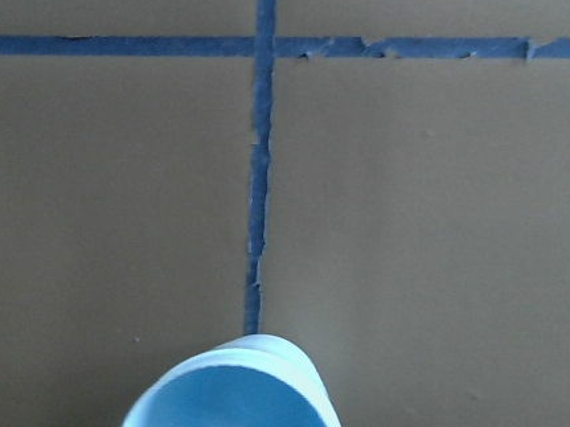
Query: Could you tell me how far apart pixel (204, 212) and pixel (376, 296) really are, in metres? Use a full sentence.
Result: From pixel (204, 212) to pixel (376, 296) it is 0.094 metres.
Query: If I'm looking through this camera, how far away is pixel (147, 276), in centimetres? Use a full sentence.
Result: From the viewpoint of this photo, pixel (147, 276) is 30.6 centimetres away.
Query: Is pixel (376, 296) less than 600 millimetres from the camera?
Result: Yes.
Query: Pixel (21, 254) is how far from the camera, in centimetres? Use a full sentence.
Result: Looking through the camera, pixel (21, 254) is about 31.2 centimetres away.
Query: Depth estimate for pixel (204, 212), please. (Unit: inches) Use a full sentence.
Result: Pixel (204, 212) has a depth from the camera of 11.9 inches.
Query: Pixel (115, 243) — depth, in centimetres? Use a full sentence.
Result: The estimated depth of pixel (115, 243) from the camera is 30.8 centimetres.
